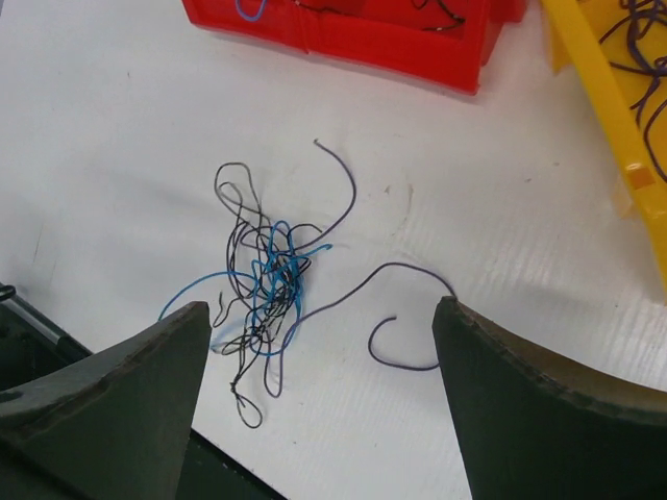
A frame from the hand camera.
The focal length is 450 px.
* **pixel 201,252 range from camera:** 37.7cm.
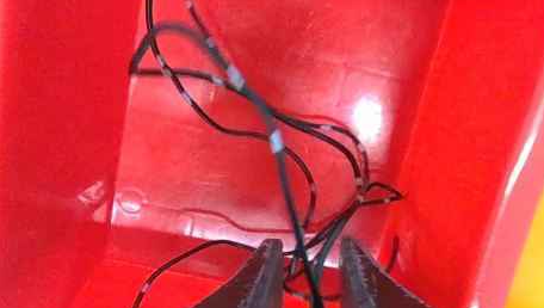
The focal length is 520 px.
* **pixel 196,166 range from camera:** 18.2cm.
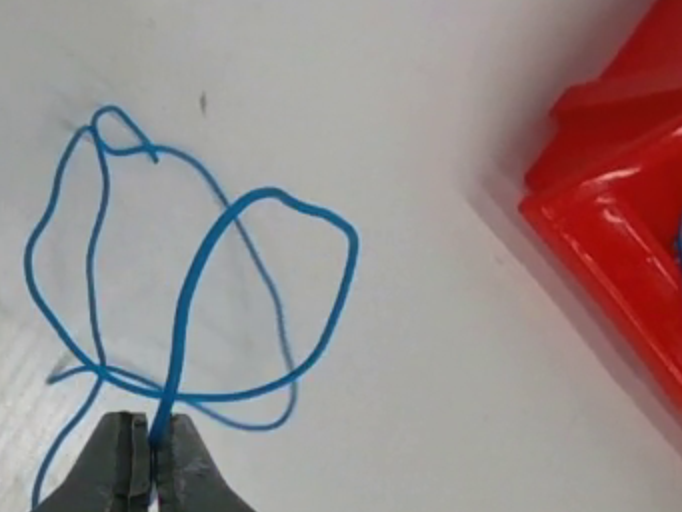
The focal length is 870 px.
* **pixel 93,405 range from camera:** 26.4cm.
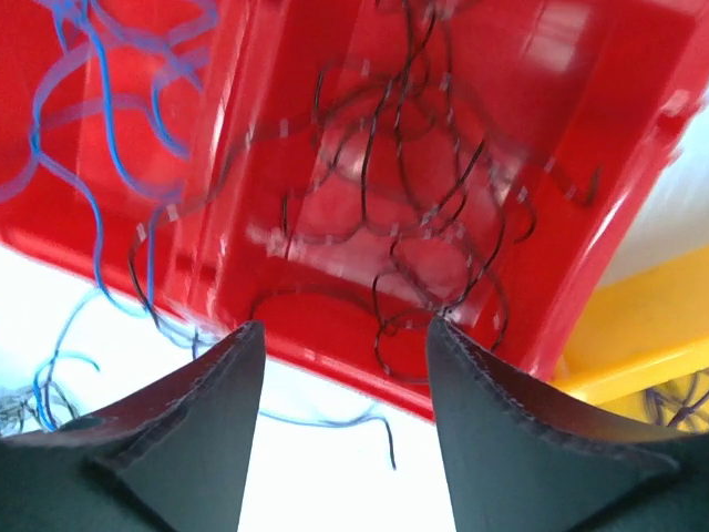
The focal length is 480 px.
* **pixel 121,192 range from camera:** 22.8cm.
